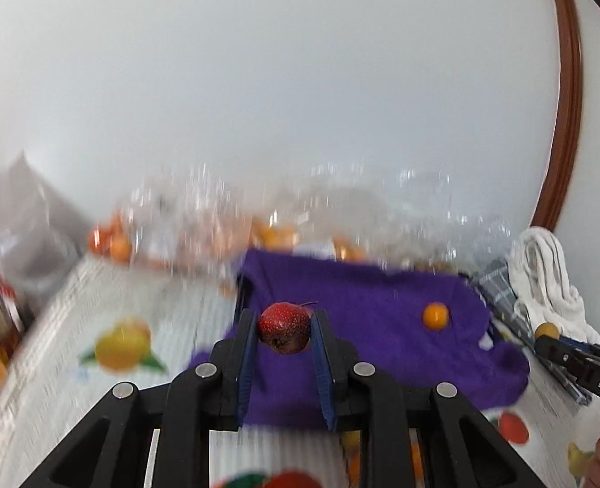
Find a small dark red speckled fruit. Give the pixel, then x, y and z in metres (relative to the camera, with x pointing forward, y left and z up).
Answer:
(285, 327), at (0.112, 0.006, -0.035)

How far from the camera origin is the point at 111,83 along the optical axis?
0.977ft

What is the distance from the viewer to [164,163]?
1.232 feet

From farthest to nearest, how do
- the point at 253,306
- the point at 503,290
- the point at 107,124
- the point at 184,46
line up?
the point at 503,290 > the point at 107,124 > the point at 184,46 > the point at 253,306

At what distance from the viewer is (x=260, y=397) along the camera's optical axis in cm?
16.4

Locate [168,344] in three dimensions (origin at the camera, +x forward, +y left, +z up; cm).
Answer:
(22.2, 12.0, -9.3)

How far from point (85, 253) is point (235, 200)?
23.0cm

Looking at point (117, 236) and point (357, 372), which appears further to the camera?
point (117, 236)

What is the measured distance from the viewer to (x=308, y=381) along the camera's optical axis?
0.218m

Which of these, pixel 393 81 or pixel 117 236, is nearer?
pixel 117 236

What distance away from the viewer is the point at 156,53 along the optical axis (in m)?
0.294

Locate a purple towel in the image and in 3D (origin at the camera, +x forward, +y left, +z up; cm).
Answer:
(377, 322), at (30.6, -9.2, -9.1)

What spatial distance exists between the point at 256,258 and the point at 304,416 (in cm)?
19.2

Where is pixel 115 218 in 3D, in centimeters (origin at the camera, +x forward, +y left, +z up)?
(31.4, 25.0, 3.6)

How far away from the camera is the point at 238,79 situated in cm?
33.8

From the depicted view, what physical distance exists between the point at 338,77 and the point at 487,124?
0.322 metres

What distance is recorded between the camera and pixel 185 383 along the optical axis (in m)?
0.067

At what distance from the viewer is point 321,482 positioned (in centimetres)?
14.1

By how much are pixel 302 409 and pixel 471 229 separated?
1.214ft

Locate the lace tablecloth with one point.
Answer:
(46, 366)
